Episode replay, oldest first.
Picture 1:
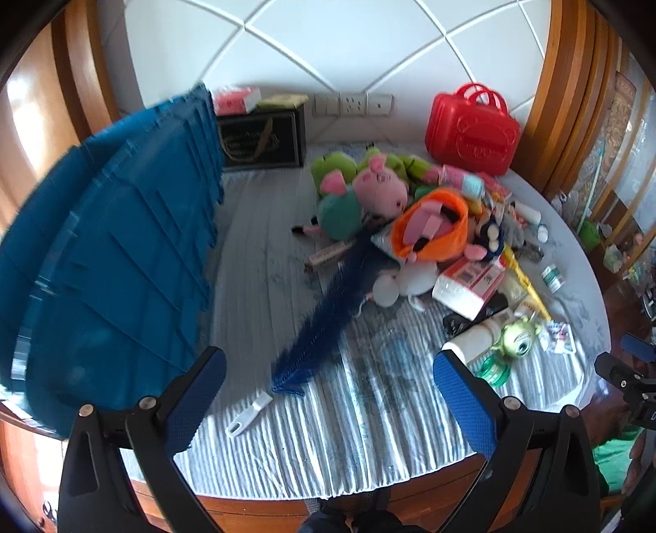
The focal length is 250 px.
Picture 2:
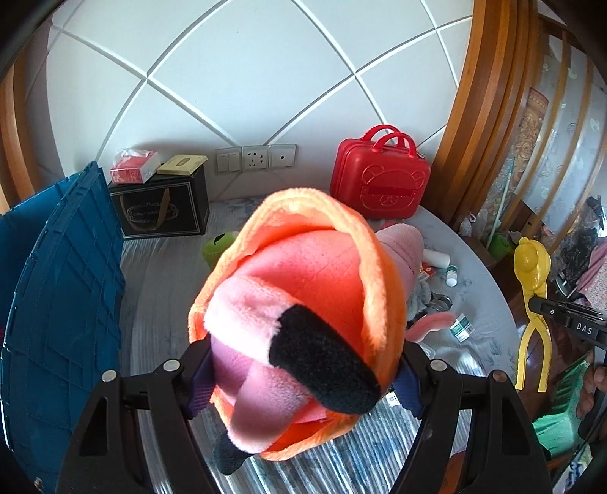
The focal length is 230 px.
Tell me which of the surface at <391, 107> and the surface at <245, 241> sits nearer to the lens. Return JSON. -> {"result": "surface at <245, 241>"}
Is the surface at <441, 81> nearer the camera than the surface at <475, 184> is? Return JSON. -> {"result": true}
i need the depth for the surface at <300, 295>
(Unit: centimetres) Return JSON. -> {"result_cm": 8.8}
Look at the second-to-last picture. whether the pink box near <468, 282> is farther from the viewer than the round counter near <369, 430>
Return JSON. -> {"result": true}
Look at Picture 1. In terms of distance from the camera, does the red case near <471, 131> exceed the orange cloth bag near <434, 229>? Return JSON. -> {"result": true}
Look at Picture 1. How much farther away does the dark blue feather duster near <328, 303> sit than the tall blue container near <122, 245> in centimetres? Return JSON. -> {"result_cm": 25.8}
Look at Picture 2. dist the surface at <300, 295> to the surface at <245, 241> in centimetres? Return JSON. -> {"result_cm": 3.4}
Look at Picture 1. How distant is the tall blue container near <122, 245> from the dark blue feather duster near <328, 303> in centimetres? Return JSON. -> {"result_cm": 31.6}
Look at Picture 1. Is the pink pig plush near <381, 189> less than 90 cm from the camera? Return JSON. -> {"result": true}
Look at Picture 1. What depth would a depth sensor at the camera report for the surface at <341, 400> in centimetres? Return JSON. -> {"result_cm": 32.6}
